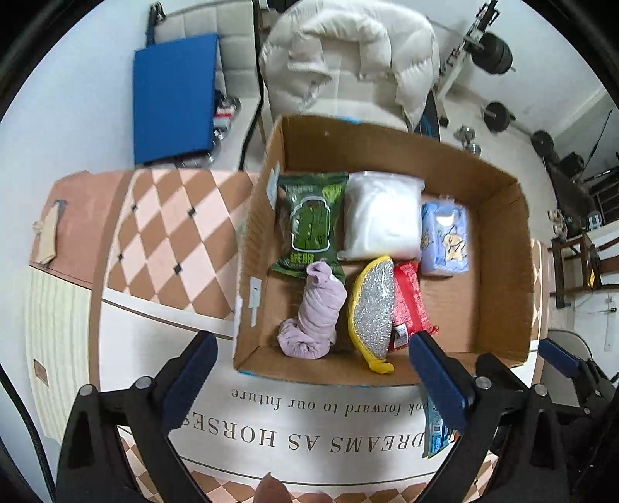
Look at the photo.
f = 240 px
### So how far is the lettered tablecloth @ [294, 426] from the red packet @ [410, 306]? Use a full sentence.
The distance of the lettered tablecloth @ [294, 426] from the red packet @ [410, 306] is about 20.9 cm.

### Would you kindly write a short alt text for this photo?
A gripper's view of a cardboard box on a patterned tablecloth, holding colourful packets, a rolled cloth and other small items.

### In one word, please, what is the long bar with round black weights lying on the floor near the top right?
Barbell

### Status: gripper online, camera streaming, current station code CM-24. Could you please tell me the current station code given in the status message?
The current station code is CM-24.

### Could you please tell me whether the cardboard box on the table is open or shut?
The cardboard box is open at the top.

### Depth reading at the green packet @ [312, 224]? Use a full sentence.
The depth of the green packet @ [312, 224] is 23.6 cm.

